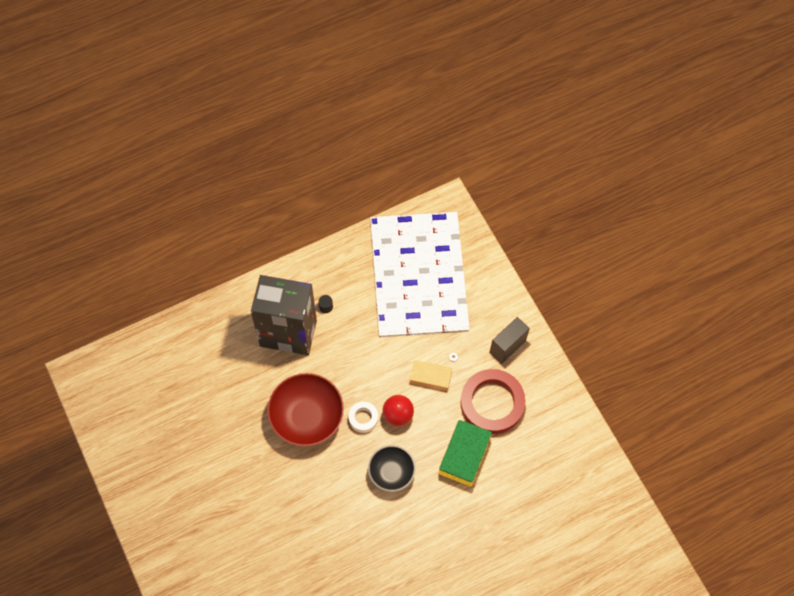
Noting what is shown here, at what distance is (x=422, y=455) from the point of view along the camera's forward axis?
2.120 meters

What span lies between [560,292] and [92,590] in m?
1.384

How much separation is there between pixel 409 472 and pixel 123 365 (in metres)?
0.553

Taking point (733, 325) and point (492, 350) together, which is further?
point (733, 325)

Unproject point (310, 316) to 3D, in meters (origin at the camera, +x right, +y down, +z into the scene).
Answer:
(-0.152, 0.032, 2.115)

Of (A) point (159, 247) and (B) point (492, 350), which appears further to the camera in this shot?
(A) point (159, 247)

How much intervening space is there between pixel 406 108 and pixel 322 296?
128.9 cm

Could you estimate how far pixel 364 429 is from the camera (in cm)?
211.8

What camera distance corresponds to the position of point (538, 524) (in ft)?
6.806

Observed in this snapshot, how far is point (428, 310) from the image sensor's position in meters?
2.217

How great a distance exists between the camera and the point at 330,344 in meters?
2.201

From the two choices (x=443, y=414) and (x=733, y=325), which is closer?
(x=443, y=414)

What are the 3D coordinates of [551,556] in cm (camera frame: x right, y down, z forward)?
(26.4, 44.0, 205.3)

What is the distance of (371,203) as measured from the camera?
128.04 inches

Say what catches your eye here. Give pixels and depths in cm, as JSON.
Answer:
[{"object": "cap", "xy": [326, 303], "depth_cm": 220.2}]

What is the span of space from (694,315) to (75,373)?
1663 millimetres

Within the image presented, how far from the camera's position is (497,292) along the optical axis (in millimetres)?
2244

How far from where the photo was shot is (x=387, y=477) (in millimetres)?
2100
